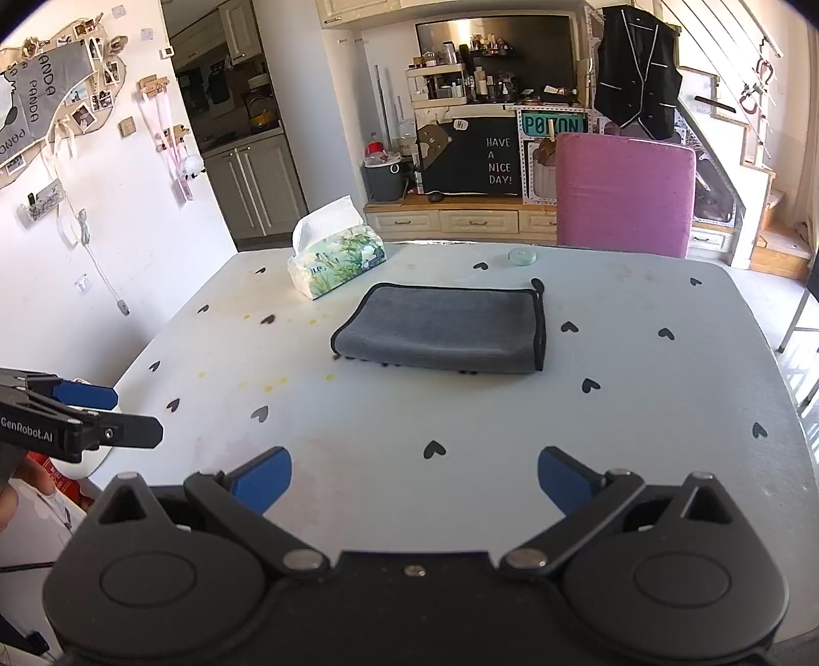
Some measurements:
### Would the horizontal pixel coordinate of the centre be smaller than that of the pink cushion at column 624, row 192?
yes

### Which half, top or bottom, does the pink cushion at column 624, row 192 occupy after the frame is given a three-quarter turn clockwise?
top

